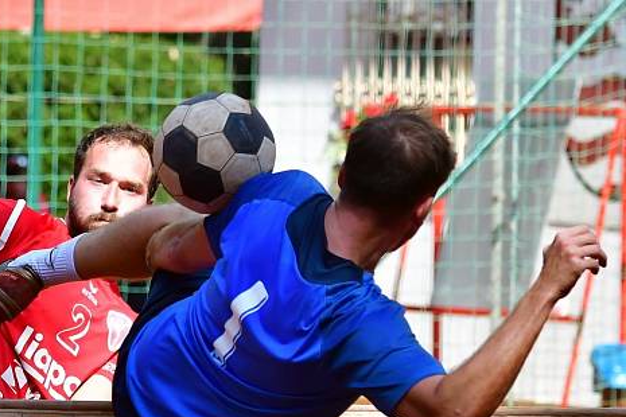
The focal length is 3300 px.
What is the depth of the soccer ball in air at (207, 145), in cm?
770.3
